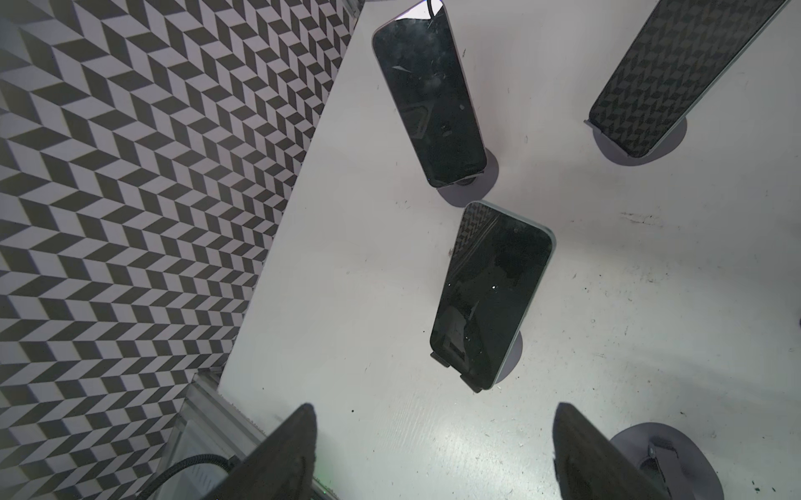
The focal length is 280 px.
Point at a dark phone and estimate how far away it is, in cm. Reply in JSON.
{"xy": [693, 37], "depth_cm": 20.5}
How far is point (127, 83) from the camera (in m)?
0.337
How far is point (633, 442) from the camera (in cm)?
25.8
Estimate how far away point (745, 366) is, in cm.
23.9
